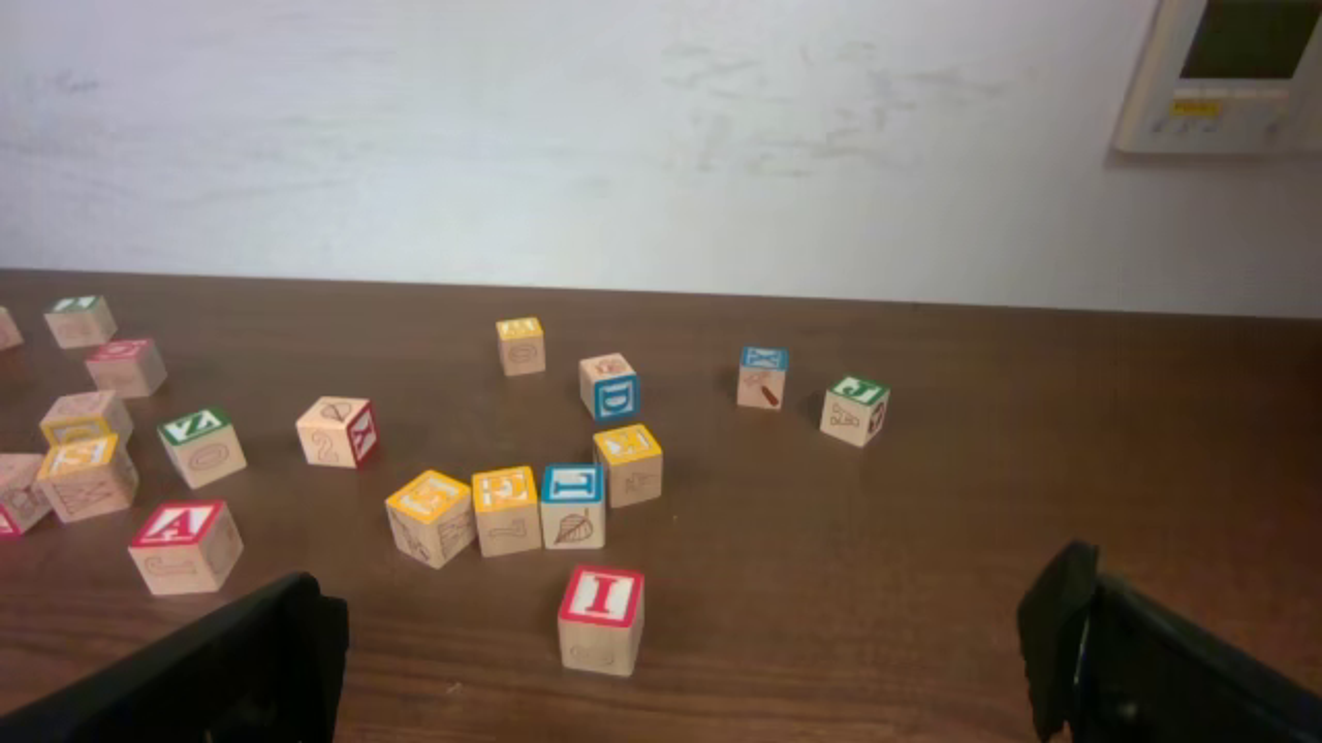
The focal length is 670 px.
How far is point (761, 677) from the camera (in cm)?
27.7
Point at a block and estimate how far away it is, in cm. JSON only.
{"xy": [600, 622], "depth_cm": 26.6}
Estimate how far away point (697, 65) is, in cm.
53.1
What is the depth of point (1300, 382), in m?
0.497
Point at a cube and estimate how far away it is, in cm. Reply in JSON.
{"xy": [626, 453], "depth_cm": 36.1}
